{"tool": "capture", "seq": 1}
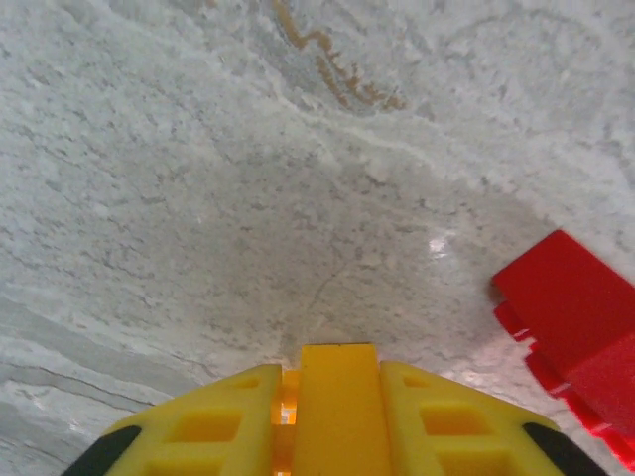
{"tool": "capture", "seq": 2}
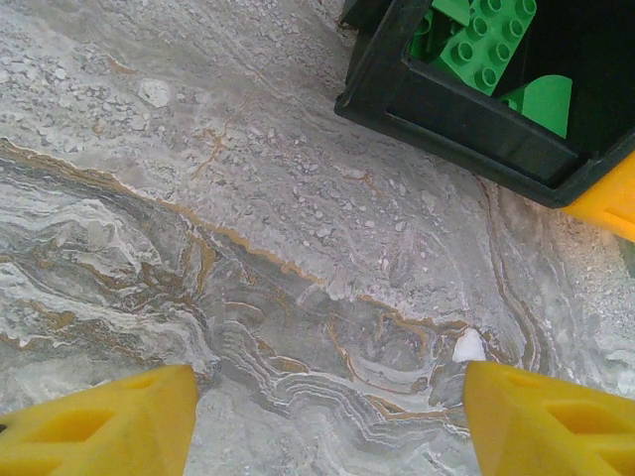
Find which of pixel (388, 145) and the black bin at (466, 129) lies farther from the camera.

Pixel (388, 145).

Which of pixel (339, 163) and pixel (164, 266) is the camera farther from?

Pixel (339, 163).

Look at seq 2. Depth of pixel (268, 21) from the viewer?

0.160 meters.

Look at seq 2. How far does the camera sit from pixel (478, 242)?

0.198 meters.

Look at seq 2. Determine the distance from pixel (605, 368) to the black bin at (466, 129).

0.187 meters.

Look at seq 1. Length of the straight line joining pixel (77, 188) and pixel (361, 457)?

0.079 meters.

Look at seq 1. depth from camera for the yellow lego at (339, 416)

0.078 meters.

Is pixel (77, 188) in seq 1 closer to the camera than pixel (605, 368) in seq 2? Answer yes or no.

Yes.

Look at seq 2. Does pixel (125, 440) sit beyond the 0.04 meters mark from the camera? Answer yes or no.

Yes.

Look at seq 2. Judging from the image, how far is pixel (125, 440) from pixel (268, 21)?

0.157 meters.

